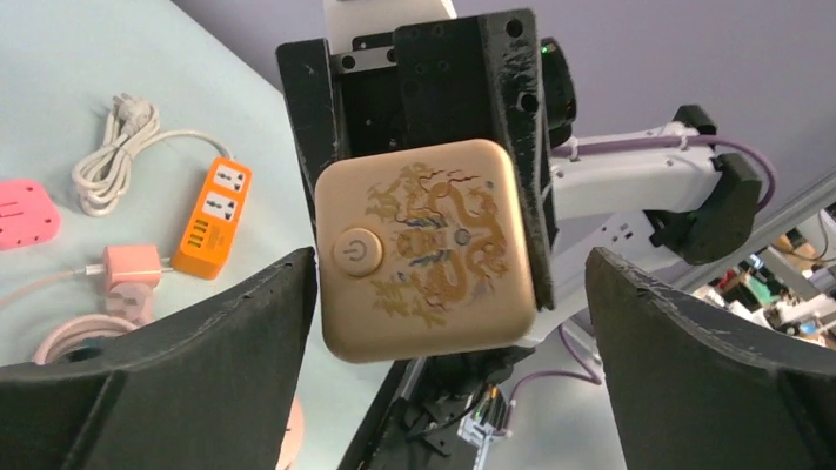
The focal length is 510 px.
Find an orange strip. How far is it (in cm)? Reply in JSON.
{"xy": [214, 217], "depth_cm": 56.5}
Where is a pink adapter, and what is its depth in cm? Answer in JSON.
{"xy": [9, 213], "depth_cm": 45.4}
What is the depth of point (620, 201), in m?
0.399
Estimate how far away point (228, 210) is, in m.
0.583
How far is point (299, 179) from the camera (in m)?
0.734
